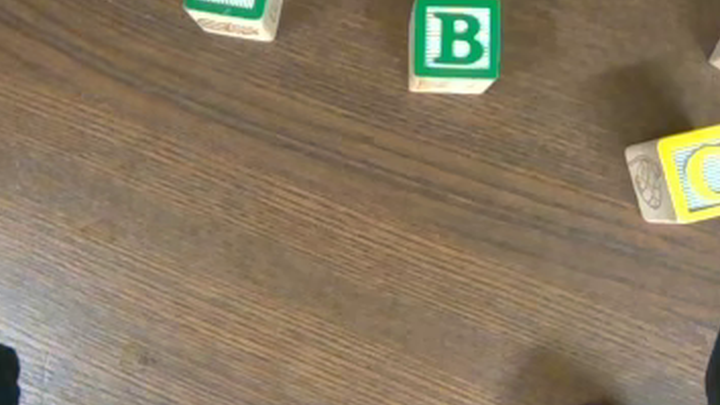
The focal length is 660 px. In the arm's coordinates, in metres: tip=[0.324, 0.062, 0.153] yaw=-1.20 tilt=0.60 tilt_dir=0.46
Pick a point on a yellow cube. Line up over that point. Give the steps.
Yellow cube: at (692, 167)
Going straight down, the gripper lands at: (364, 282)
Gap right in the image ~ 0.113 m
Gap up in the image ~ 0.041 m
Image right, in the arm's axes = (cos(yaw), sin(yaw)) = (cos(-1.20), sin(-1.20)) = (0.362, -0.932)
Image up, in the arm's axes = (-sin(yaw), cos(yaw)) = (0.932, 0.362)
Move = gap right * image right + gap up * image up = 0.113 * (0.362, -0.932) + 0.041 * (0.932, 0.362) = (0.079, -0.090) m
Target = tip + move = (0.324, 0.062) + (0.079, -0.090) = (0.403, -0.028) m
Distance to move = sqrt(0.079**2 + (-0.090)**2) = 0.120 m
Lined up before moving (within 0.02 m)? 0.120 >= 0.02, so no
